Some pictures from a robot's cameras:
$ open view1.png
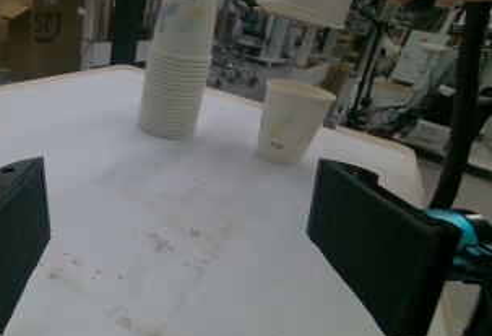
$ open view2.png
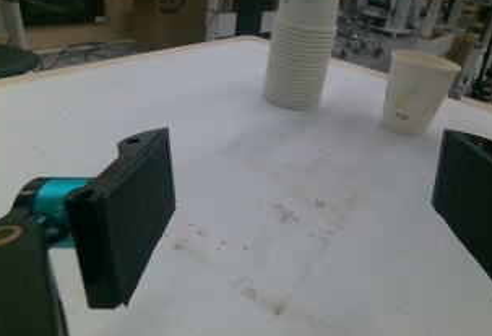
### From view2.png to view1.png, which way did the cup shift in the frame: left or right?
Left.

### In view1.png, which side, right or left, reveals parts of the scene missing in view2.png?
Right.

